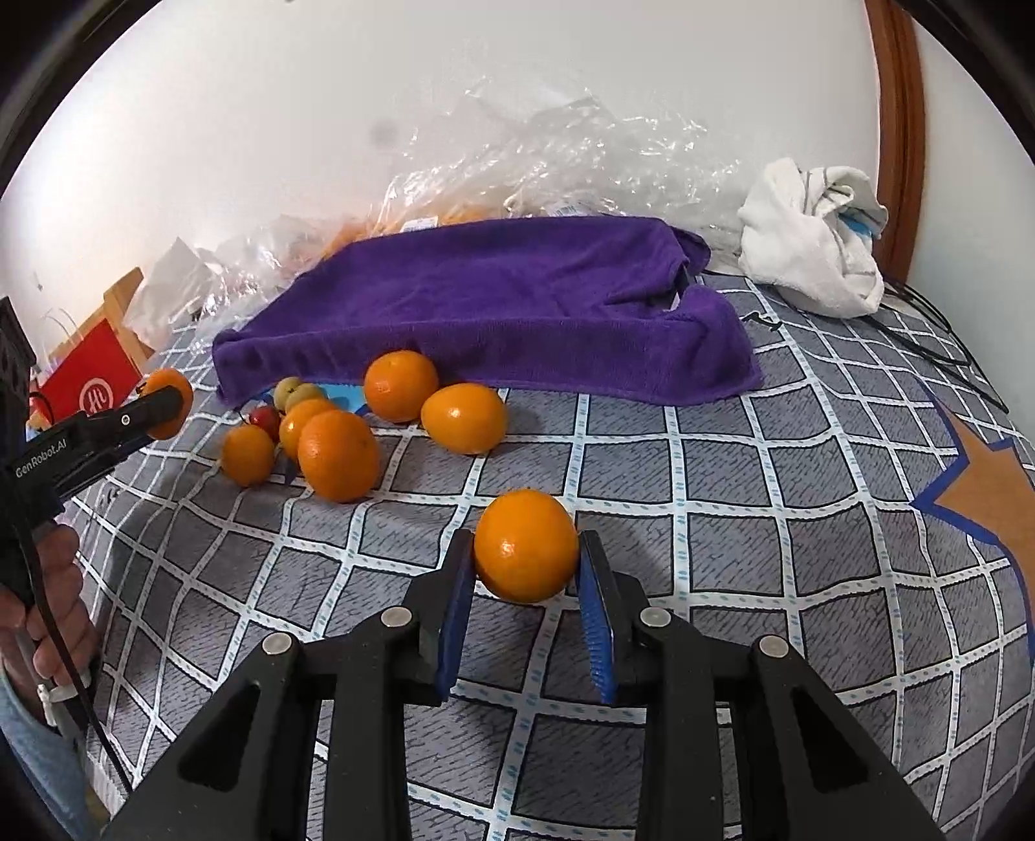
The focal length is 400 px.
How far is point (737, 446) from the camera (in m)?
0.159
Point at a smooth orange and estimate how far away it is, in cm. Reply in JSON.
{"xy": [526, 541], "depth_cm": 9.9}
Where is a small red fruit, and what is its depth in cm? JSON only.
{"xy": [264, 416], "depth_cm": 19.9}
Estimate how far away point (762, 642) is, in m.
0.063
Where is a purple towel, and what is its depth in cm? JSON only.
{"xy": [551, 305], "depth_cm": 25.3}
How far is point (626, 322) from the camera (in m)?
0.177
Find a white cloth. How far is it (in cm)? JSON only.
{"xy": [803, 243], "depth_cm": 21.0}
